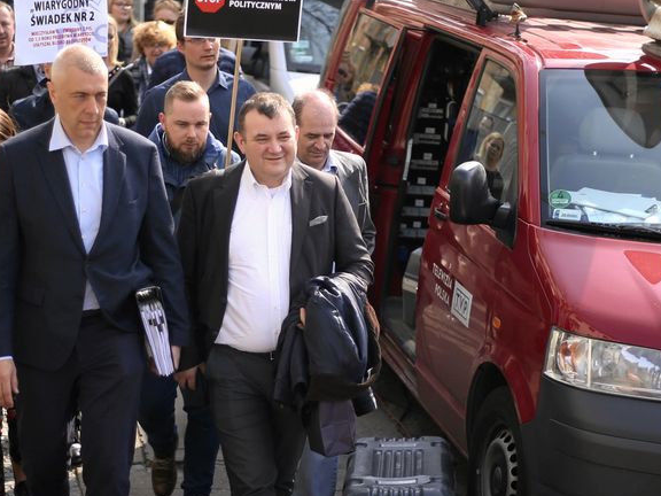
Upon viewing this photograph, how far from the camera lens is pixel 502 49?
24.5 ft

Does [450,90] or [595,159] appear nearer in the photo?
[595,159]

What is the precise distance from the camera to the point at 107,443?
584 centimetres

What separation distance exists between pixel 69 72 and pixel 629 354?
87.4 inches

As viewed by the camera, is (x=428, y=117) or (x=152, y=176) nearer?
(x=152, y=176)

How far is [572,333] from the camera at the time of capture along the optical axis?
6092mm

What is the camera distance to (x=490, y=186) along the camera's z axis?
715 centimetres

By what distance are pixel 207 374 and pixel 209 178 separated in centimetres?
74

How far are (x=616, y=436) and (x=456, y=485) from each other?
5.72ft

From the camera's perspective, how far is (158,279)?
19.7ft

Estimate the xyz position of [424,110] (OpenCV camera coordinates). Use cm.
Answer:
(51, -74, 902)

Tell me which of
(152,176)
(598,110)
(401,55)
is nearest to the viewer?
(152,176)

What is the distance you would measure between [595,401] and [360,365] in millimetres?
855

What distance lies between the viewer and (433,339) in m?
7.74

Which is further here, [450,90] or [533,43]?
[450,90]

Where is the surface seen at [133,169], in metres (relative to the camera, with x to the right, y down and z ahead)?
(-0.70, -0.28, 5.94)

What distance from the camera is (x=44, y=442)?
590 centimetres

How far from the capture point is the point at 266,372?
6.19 m

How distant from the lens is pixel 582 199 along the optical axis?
6724 millimetres

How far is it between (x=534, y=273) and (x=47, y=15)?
456 cm

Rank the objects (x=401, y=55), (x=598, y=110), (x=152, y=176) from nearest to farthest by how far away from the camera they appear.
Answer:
1. (x=152, y=176)
2. (x=598, y=110)
3. (x=401, y=55)

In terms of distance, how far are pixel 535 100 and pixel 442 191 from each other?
977 millimetres

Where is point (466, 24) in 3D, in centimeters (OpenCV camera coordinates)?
(67, -110, 823)
